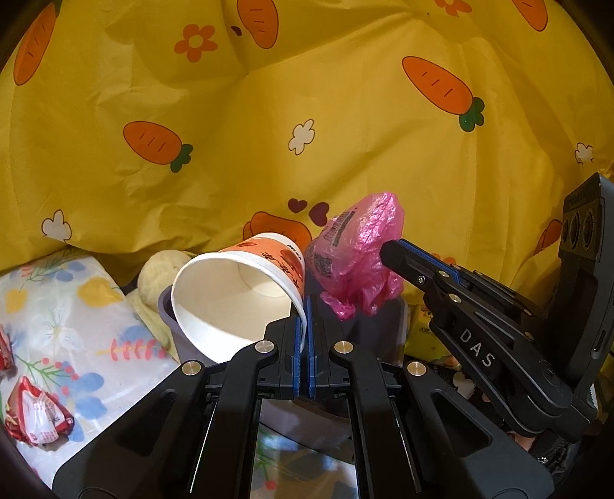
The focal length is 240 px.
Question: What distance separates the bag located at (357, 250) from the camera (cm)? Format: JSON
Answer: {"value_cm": 14.9}

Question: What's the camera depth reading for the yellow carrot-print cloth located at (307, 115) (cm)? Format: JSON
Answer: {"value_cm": 38.8}

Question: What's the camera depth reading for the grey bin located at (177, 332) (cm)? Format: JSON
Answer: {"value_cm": 16.3}

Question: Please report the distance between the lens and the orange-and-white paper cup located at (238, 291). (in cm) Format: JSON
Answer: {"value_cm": 15.0}

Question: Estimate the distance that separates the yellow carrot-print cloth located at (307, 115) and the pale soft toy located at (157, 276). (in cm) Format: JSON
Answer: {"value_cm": 39.1}

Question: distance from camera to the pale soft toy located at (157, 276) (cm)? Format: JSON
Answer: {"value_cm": 33.6}

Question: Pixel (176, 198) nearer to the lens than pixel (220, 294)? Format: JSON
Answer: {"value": false}

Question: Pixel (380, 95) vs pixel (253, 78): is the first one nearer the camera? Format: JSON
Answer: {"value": true}

